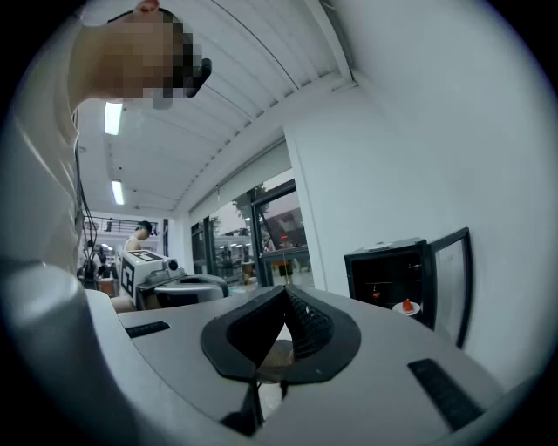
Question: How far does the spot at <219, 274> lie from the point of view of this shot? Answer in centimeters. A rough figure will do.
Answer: I'd say 215 cm.

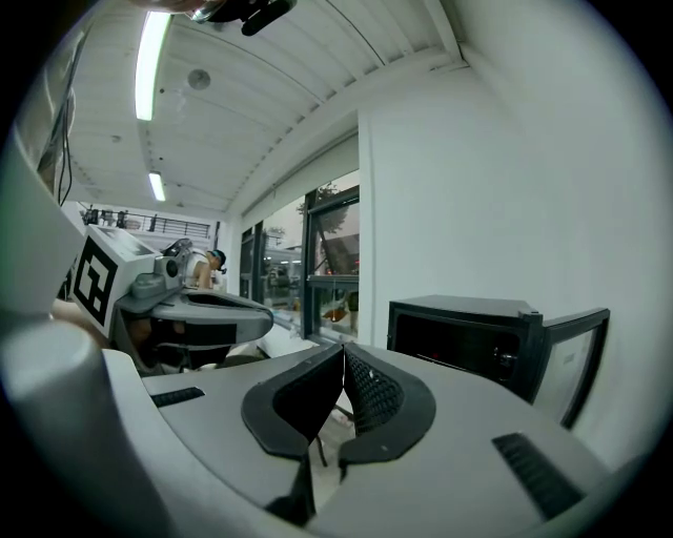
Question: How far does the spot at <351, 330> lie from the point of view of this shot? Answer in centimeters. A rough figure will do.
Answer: I'd say 136 cm.

